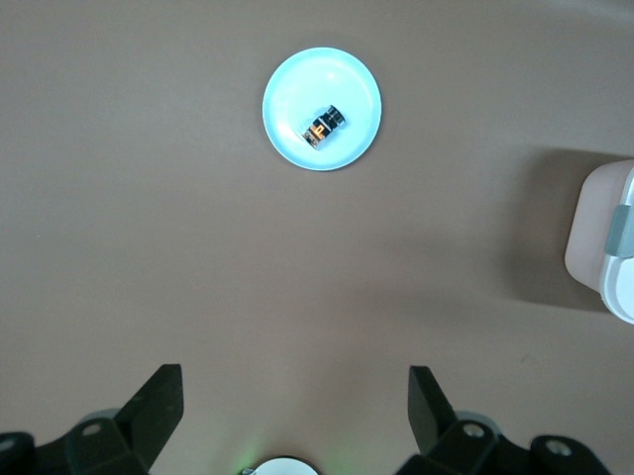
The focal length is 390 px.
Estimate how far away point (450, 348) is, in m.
0.67
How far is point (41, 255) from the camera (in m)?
0.68
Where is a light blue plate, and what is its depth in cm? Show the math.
Location: (320, 78)
Endpoints: (321, 47), (321, 170)
Size in the image = 170 - 47 = 123 px
Real size ≈ 18.7 cm
Distance from the camera = focal length * real size / size in the image = 390 * 18.7 / 123 = 59.3 cm
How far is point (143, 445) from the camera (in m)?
0.12
